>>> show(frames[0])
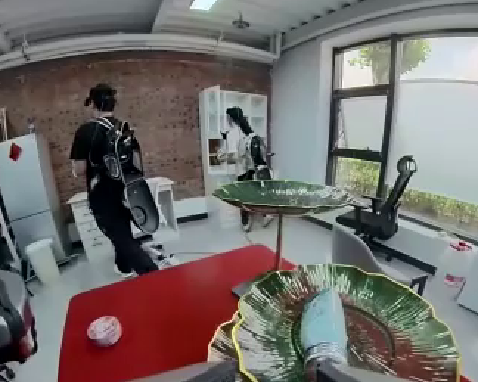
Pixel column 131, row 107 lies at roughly 3.1 m from the camera.
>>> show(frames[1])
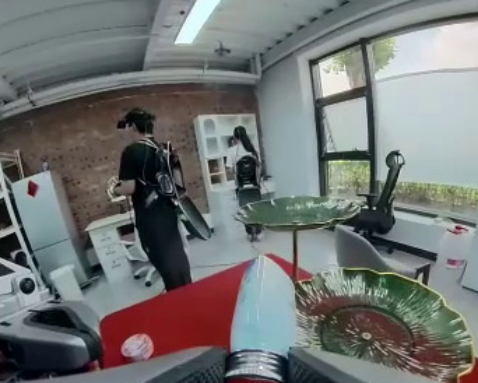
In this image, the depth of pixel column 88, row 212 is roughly 2.9 m.
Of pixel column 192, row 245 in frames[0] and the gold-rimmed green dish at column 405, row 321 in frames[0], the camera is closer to the gold-rimmed green dish at column 405, row 321 in frames[0].
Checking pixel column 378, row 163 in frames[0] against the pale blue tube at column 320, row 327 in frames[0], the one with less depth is the pale blue tube at column 320, row 327 in frames[0].
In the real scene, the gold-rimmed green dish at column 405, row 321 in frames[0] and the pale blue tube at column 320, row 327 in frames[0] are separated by 0.1 m, point to point.
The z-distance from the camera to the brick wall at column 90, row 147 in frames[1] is 2.9 m.
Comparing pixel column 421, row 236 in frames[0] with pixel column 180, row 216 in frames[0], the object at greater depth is pixel column 180, row 216 in frames[0].
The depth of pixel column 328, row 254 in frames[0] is 2.3 m.
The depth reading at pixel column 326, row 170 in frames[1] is 3.4 m.
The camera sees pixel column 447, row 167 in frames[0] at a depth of 1.8 m.
